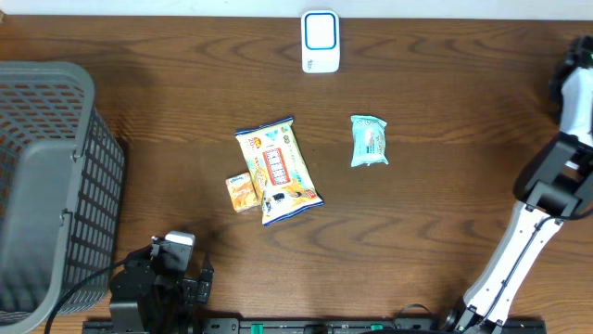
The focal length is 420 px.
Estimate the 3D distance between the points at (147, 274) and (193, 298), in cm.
13.7
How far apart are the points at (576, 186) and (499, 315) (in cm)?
23.4
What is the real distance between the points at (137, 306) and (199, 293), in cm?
18.8
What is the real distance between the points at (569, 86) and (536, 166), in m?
0.192
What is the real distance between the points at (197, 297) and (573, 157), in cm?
61.6
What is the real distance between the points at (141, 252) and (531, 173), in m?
0.629
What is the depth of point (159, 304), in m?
0.566
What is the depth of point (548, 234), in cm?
65.7
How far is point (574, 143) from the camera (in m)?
0.613
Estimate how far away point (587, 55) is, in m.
0.724
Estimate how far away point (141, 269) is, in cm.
56.5
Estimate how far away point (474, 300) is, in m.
0.689
